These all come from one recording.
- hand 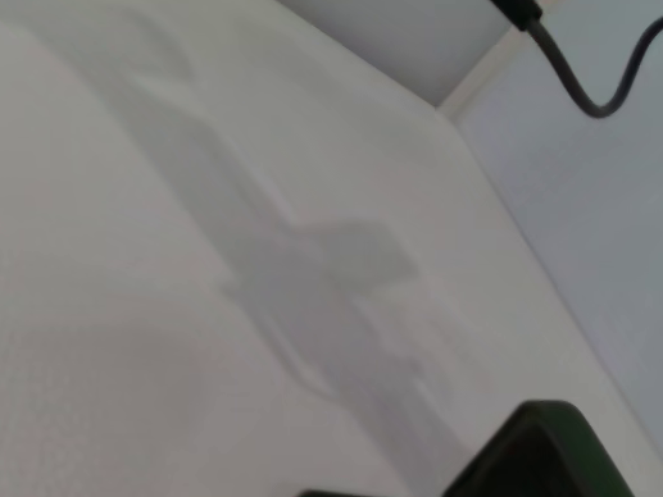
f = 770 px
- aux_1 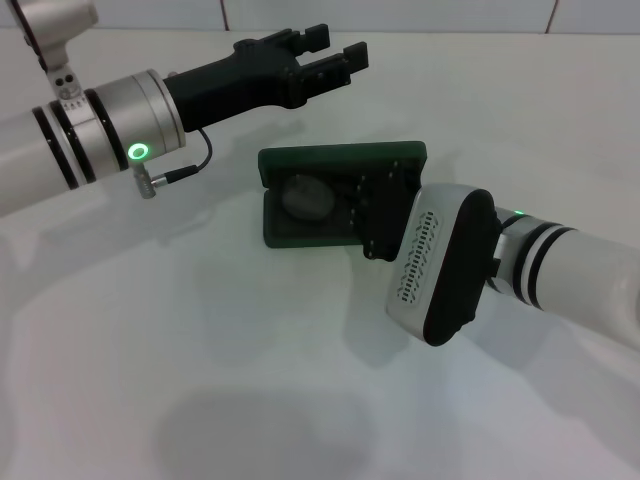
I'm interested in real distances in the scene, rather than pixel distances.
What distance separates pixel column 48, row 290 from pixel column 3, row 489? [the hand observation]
2.6 inches
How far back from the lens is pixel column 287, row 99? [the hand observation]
18.1 inches
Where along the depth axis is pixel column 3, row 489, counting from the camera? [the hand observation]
6.9 inches
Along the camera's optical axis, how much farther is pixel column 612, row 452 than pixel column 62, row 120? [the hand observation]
5.1 inches
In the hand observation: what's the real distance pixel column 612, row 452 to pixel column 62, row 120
12.8 inches
